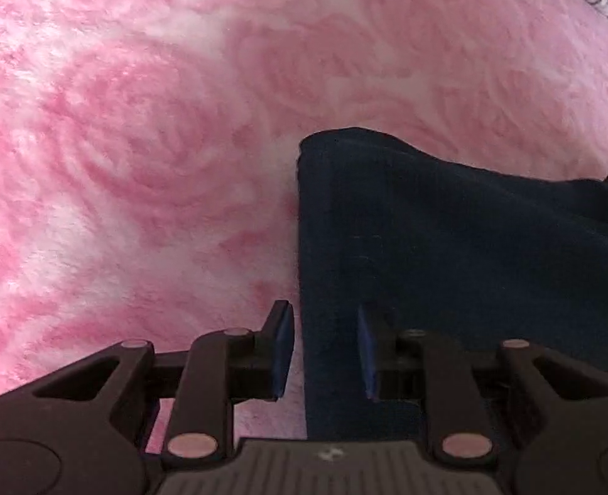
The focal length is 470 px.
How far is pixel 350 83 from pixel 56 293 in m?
0.212

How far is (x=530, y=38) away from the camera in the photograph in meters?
0.425

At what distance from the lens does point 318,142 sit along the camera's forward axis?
22.6cm

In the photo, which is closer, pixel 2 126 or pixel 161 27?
pixel 2 126

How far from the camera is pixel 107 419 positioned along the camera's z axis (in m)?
0.066

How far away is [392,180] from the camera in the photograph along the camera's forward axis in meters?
0.213

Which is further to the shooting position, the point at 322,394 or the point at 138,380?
the point at 322,394

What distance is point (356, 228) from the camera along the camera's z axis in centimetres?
19.8

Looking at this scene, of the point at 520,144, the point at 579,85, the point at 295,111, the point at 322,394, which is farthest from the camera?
the point at 579,85

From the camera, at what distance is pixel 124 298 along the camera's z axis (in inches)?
6.90

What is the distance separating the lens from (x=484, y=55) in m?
0.370

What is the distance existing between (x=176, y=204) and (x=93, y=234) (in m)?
0.040

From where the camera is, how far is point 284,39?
28.2 cm

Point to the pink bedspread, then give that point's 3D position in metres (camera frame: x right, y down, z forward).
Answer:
(88,78), at (-0.113, -0.084, 0.215)

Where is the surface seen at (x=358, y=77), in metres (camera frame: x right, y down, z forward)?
(0.035, -0.111, 0.293)

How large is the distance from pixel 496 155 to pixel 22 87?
0.989 feet

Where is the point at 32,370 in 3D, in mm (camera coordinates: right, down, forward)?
(-99, 47, 149)

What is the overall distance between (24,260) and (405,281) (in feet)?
0.515
